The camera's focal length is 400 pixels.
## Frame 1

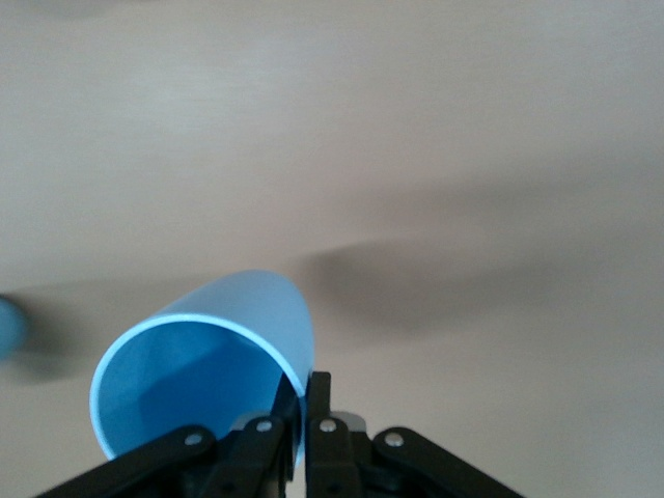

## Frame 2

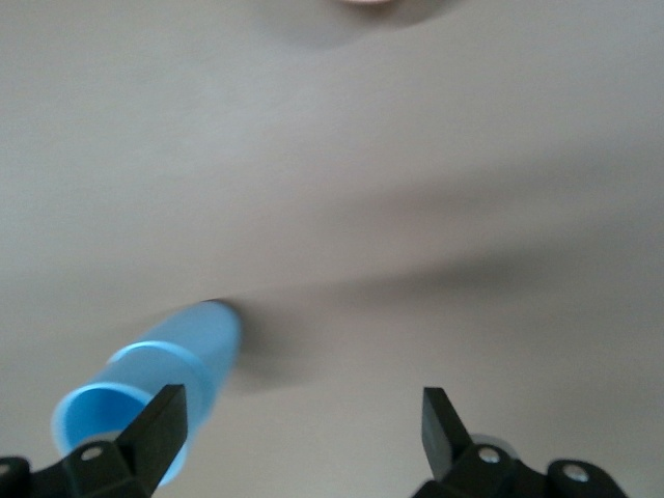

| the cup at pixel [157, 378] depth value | 249 mm. |
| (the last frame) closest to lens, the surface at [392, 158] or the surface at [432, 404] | The surface at [432, 404]. |
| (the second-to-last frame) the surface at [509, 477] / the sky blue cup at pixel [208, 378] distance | 320 mm. |
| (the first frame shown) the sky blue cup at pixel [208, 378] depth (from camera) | 208 mm. |
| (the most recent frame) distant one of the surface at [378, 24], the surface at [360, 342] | The surface at [360, 342]. |
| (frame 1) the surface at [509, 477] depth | 374 mm. |
